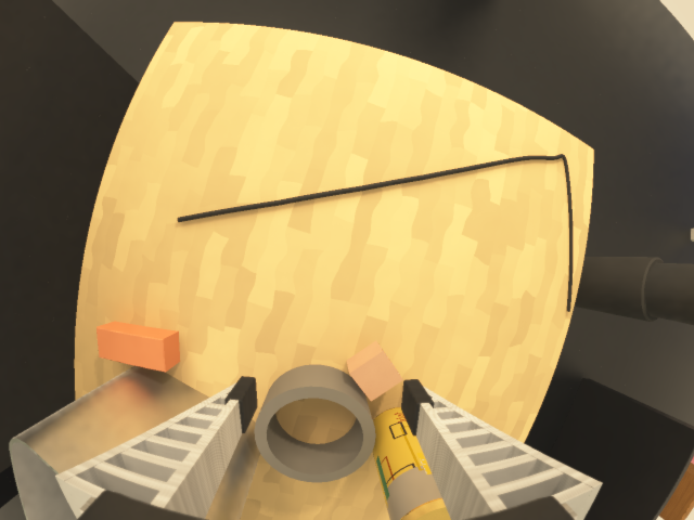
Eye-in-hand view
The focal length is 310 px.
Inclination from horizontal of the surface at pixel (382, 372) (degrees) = 0 degrees
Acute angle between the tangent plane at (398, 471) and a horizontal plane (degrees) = 90 degrees
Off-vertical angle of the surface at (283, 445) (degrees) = 0 degrees
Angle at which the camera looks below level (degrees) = 86 degrees
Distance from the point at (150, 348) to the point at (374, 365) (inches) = 7.4 inches
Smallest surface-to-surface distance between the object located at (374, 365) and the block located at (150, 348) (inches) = 6.1 inches
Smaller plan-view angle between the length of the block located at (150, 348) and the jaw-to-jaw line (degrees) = 2 degrees
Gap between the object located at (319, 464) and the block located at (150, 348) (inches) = 3.4 inches
